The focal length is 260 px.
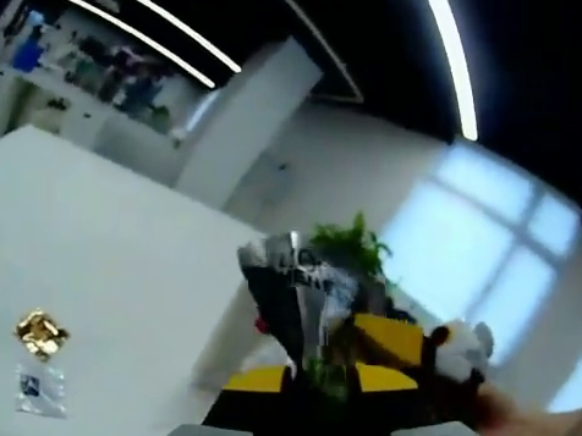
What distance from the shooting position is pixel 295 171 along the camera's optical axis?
10.513ft

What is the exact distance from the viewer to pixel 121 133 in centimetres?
98.3

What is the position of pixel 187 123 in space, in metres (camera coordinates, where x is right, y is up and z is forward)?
(-2.080, 1.940, 4.706)

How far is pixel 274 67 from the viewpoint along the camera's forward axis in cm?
249.4

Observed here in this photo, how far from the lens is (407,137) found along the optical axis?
258.9 centimetres

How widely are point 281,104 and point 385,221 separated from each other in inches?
68.14

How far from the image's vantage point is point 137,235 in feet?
1.806

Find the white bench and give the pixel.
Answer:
[80, 236]

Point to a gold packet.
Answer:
[39, 332]

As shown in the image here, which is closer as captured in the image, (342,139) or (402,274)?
(402,274)

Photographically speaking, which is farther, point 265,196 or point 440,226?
point 265,196

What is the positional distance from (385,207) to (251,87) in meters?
1.865

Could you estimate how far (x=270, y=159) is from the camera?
3.513 m

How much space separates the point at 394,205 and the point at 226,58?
381.1 cm

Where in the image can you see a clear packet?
(39, 390)

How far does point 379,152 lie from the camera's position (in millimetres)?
2701

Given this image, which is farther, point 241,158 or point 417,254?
point 241,158

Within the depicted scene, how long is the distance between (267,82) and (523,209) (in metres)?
2.860

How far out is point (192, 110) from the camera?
4855 millimetres

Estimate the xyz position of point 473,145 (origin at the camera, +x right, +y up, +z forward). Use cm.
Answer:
(186.4, 83.4, 215.1)
